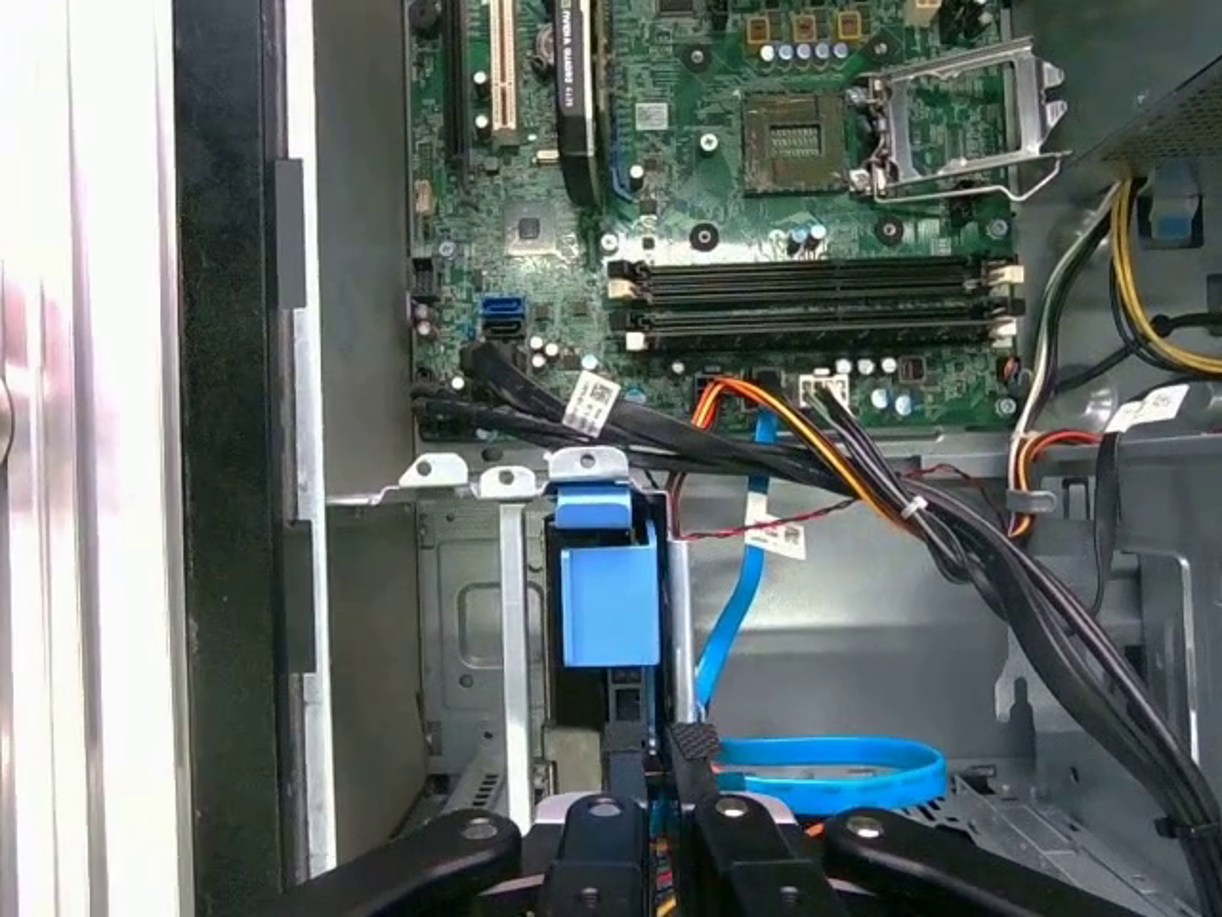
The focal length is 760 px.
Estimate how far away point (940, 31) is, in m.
0.30
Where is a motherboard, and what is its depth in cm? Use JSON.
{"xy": [655, 205], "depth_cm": 30.7}
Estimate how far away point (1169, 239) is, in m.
0.31
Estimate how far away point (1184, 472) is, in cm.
21.4
